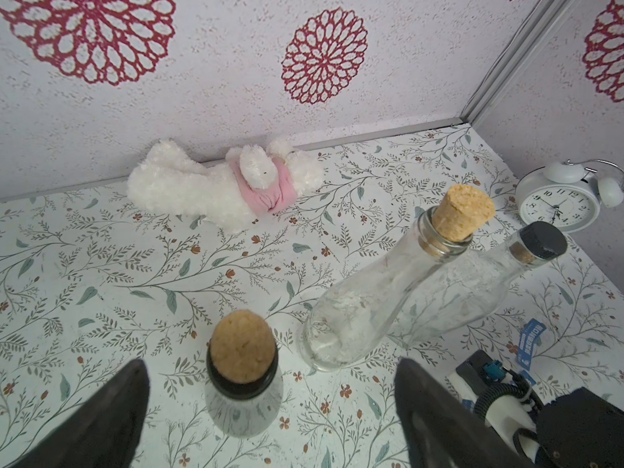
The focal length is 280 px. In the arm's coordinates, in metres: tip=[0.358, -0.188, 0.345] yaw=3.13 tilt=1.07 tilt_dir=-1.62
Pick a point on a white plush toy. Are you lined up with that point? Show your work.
White plush toy: pixel (254, 185)
Going straight down, the gripper lands at: (258, 407)
Gap right in the picture ≈ -0.018 m
Gap up in the picture ≈ 0.246 m
Picture right, in the arm's axes = (cos(yaw), sin(yaw)) = (cos(3.13), sin(3.13)) = (-1.000, 0.012)
Picture up, in the arm's axes = (-sin(yaw), cos(yaw)) = (-0.012, -1.000)
Move = gap right × picture right + gap up × picture up = -0.018 × (-1.000, 0.012) + 0.246 × (-0.012, -1.000) = (0.015, -0.246) m
Goal = tip + move = (0.358, -0.188) + (0.015, -0.246) = (0.373, -0.434) m
Length of the move = √(0.015² + (-0.246)²) = 0.246 m
Lined up (within 0.02 m)? 0.246 ≥ 0.02, so no
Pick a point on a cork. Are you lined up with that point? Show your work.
Cork: pixel (464, 209)
Going straight down, the gripper lands at: (258, 407)
Gap right in the picture ≈ 0.091 m
Gap up in the picture ≈ 0.066 m
Picture right, in the arm's axes = (cos(yaw), sin(yaw)) = (cos(3.13), sin(3.13)) = (-1.000, 0.012)
Picture up, in the arm's axes = (-sin(yaw), cos(yaw)) = (-0.012, -1.000)
Move = gap right × picture right + gap up × picture up = 0.091 × (-1.000, 0.012) + 0.066 × (-0.012, -1.000) = (-0.092, -0.065) m
Goal = tip + move = (0.358, -0.188) + (-0.092, -0.065) = (0.266, -0.253) m
Length of the move = √((-0.092)² + (-0.065)²) = 0.113 m
Lined up (within 0.02 m)? 0.113 ≥ 0.02, so no
